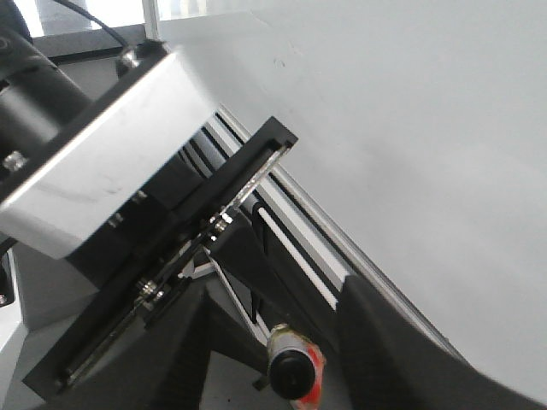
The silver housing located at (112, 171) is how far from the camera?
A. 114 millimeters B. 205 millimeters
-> A
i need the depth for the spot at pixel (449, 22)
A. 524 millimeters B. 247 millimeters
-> B
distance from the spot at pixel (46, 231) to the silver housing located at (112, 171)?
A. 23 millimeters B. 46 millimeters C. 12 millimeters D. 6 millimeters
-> A
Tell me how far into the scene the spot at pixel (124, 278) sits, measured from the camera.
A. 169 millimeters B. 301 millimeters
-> A
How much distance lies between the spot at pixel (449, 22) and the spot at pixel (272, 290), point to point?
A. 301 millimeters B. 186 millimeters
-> B
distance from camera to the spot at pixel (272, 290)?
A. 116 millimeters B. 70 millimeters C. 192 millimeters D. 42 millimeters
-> C
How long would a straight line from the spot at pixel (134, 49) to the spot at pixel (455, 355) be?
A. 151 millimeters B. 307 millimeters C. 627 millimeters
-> B
